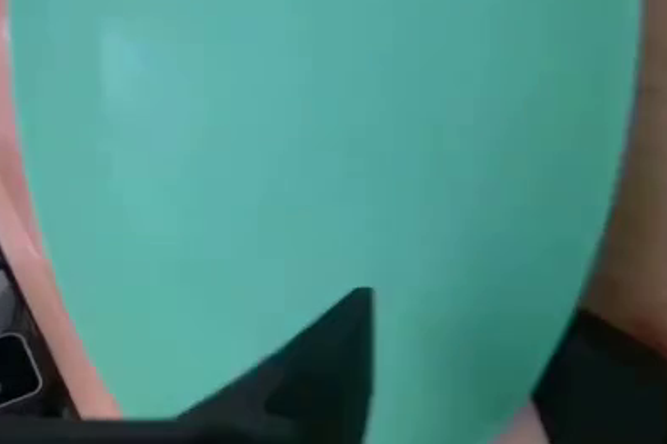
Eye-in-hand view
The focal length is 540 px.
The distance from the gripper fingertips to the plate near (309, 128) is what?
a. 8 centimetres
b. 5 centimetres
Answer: b
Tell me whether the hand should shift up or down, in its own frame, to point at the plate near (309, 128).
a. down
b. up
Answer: b
